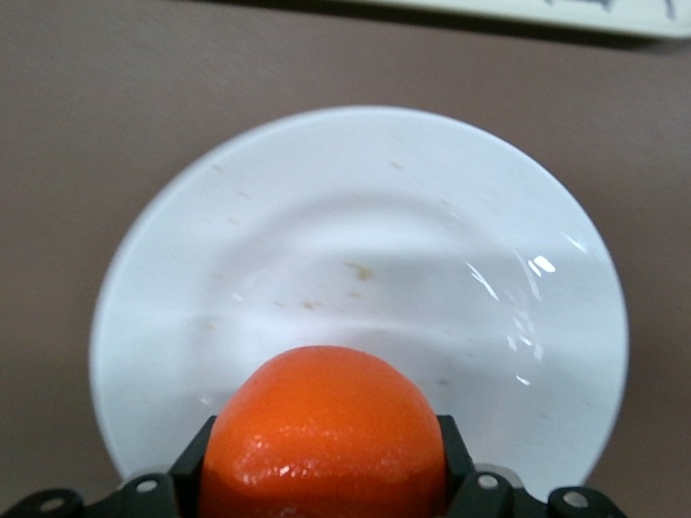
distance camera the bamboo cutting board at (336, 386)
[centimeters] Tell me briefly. I can't spot any bamboo cutting board.
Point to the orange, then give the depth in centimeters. (324, 439), 10.8 cm
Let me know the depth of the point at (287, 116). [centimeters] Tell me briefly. The depth is 19.6 cm.
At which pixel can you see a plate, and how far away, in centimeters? (367, 247), 19.9 cm
